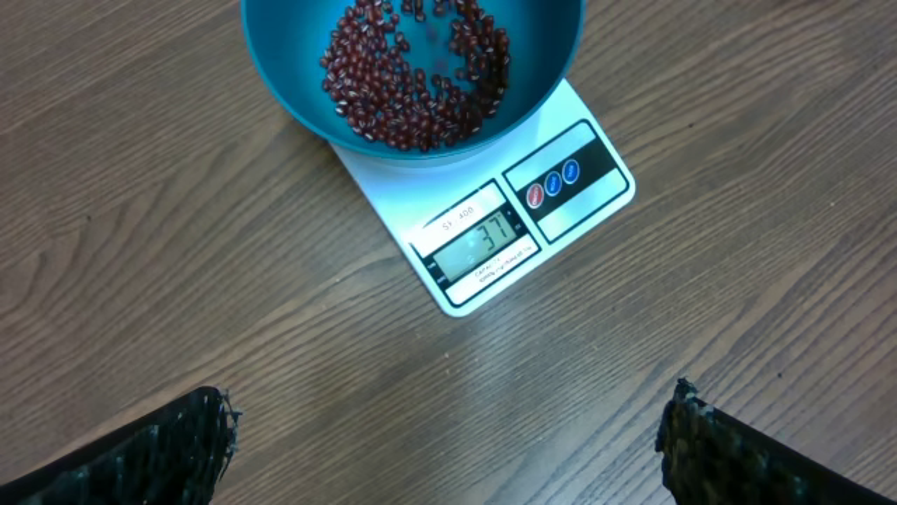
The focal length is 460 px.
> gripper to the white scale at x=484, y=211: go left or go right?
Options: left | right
right
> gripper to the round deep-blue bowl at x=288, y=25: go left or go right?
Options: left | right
left
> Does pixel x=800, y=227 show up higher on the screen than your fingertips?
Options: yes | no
yes
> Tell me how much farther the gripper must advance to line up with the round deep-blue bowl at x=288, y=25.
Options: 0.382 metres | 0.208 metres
0.208 metres
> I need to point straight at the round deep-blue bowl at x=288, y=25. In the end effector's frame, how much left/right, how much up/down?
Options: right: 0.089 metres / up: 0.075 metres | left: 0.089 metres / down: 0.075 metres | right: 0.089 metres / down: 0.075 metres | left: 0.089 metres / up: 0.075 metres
left: 0.089 metres / up: 0.075 metres
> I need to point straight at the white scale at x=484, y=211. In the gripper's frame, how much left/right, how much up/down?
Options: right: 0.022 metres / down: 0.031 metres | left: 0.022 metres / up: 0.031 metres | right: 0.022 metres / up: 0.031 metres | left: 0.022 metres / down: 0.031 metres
right: 0.022 metres / down: 0.031 metres
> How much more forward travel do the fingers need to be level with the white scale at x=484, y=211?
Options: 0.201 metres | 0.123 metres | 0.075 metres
0.201 metres
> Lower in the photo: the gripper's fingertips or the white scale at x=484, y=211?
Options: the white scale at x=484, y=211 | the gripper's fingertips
the gripper's fingertips
